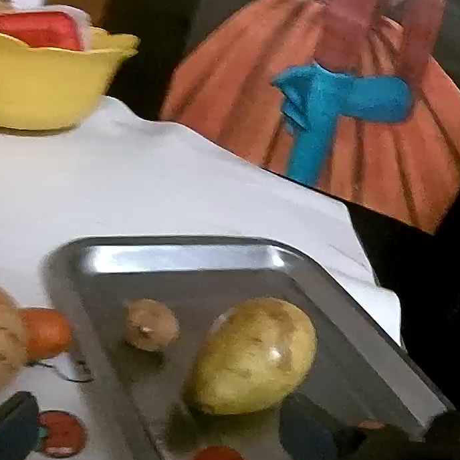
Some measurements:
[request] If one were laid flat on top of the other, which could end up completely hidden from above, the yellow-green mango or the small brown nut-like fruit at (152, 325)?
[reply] the small brown nut-like fruit
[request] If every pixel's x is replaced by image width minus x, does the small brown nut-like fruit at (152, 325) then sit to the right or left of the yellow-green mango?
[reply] right
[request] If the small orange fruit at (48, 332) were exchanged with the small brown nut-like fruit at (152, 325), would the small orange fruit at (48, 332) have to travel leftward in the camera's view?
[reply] no
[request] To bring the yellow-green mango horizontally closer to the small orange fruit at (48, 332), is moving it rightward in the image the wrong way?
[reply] yes
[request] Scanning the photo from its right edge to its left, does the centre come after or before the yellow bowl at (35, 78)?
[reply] before
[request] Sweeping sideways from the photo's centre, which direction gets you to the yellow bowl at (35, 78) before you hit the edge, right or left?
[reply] left
